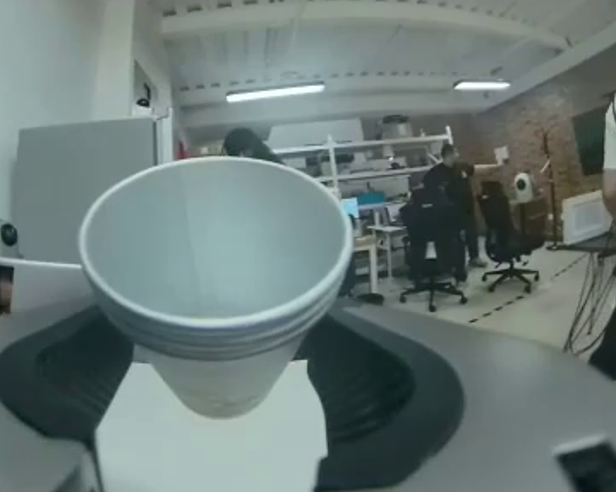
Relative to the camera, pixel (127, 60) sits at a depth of 96.5 cm.
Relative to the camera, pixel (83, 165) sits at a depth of 55.5 cm.
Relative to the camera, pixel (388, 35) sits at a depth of 241.1 cm.
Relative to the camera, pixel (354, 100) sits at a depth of 377.8 cm.
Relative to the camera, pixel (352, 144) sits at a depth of 341.3 cm.
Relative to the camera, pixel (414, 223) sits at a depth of 260.2 cm.
